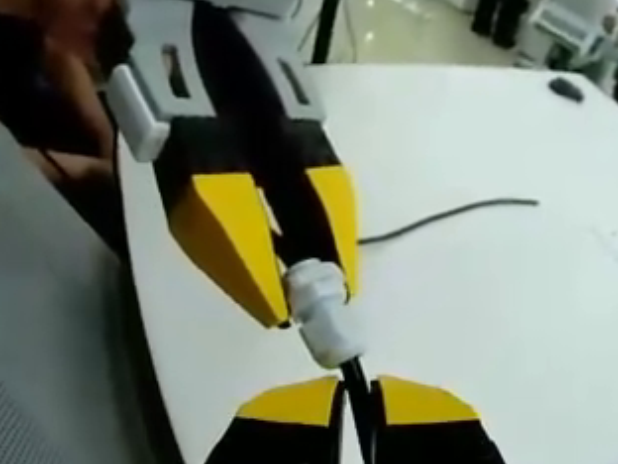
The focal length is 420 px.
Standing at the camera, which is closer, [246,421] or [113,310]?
[246,421]

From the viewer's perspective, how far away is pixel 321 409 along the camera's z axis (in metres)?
0.090

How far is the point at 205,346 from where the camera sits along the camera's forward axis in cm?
32.5

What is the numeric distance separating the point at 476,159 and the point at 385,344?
341 mm

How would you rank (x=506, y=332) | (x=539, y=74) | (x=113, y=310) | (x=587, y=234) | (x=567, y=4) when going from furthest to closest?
(x=567, y=4) > (x=539, y=74) > (x=587, y=234) > (x=506, y=332) > (x=113, y=310)

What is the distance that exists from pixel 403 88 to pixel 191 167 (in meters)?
0.629

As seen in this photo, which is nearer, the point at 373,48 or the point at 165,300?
the point at 165,300

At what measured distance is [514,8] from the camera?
2.846 m

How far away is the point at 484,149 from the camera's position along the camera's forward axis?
1.936 ft

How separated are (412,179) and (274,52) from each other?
0.384 m

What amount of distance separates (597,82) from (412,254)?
3.070m

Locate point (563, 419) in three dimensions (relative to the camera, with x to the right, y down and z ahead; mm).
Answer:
(233, 187, 316)

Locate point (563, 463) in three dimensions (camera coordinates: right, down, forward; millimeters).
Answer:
(220, 219, 286)

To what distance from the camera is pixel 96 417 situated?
0.258 m

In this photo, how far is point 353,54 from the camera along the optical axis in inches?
98.49

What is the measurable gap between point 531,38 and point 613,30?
75.0cm

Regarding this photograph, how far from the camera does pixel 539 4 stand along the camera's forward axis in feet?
8.508

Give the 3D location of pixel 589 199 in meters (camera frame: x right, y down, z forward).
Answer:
(0.444, -0.039, 0.560)

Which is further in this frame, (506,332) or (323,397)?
(506,332)

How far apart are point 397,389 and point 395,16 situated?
11.888 ft

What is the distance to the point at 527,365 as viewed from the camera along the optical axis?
1.163 feet

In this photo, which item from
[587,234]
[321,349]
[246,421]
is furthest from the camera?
[587,234]

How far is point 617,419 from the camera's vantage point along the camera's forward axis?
0.315m
